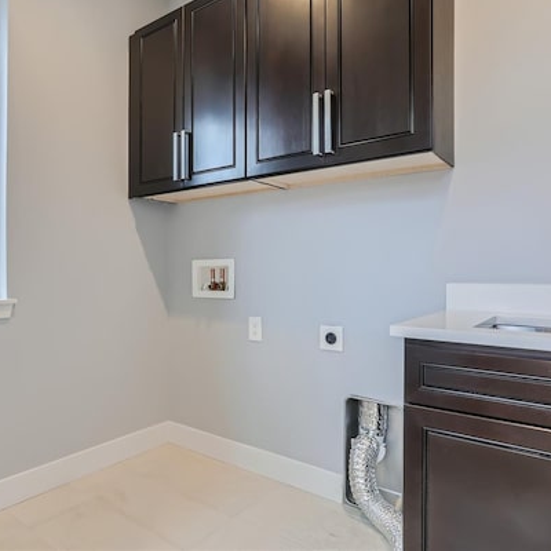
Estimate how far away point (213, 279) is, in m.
2.457
